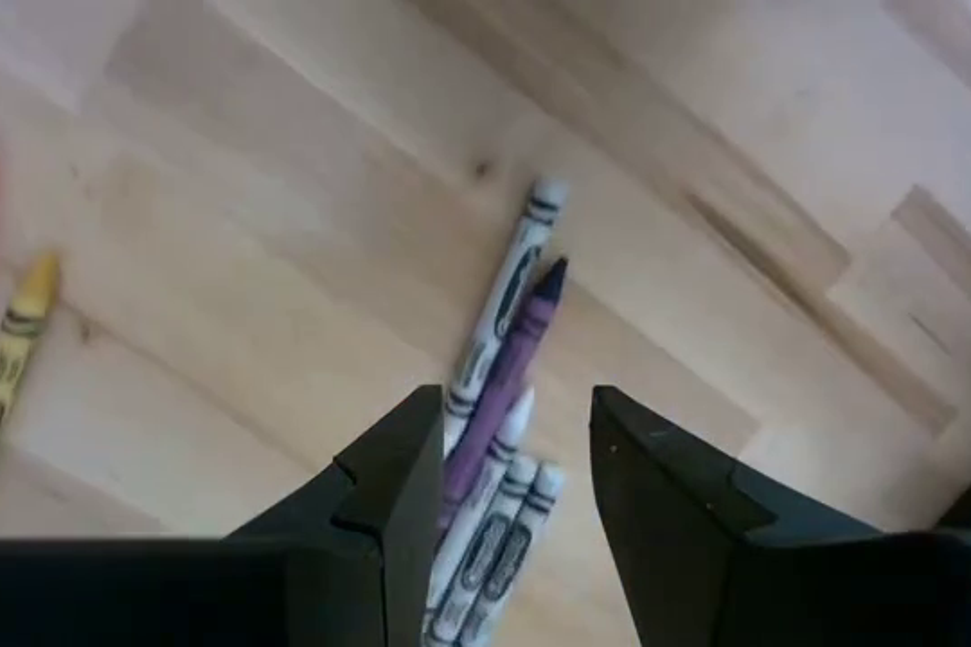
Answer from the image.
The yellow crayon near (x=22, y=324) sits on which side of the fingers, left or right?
Left

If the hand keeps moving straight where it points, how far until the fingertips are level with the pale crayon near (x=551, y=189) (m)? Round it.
0.07m

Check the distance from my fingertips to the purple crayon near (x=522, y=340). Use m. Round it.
0.06m

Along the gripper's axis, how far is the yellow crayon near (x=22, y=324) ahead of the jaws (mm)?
51mm

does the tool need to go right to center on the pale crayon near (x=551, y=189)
Yes

